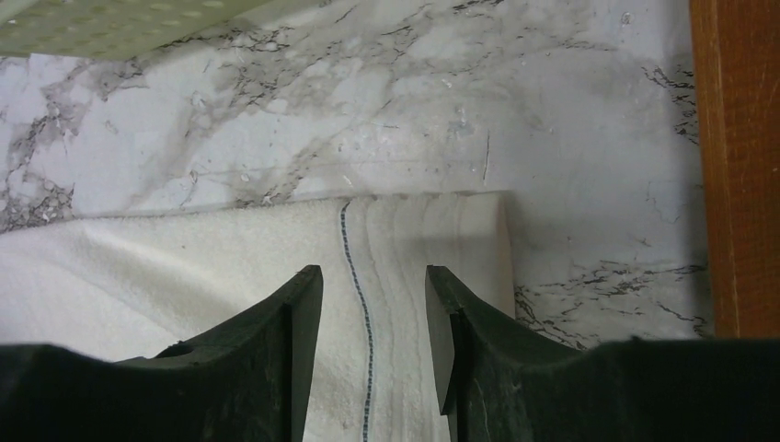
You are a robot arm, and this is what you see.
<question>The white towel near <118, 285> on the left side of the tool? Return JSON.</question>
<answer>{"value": true}</answer>
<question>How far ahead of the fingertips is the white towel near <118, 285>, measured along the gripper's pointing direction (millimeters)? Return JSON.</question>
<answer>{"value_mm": 73}</answer>
